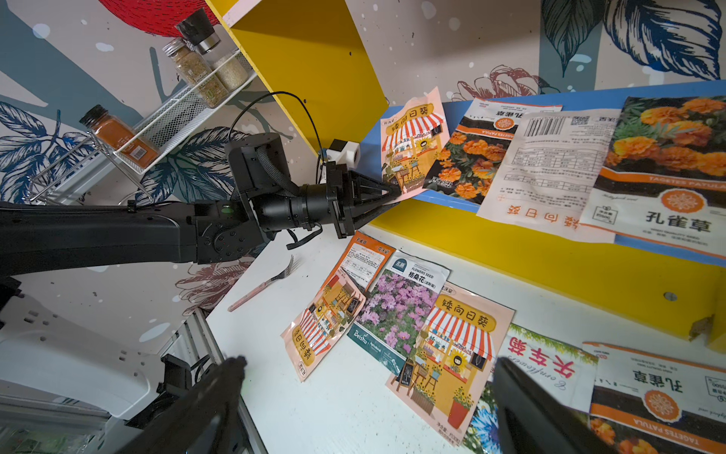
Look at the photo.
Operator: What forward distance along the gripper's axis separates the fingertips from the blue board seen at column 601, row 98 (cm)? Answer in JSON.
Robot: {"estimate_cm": 27.3}
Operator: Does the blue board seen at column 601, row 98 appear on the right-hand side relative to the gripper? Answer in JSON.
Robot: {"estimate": true}
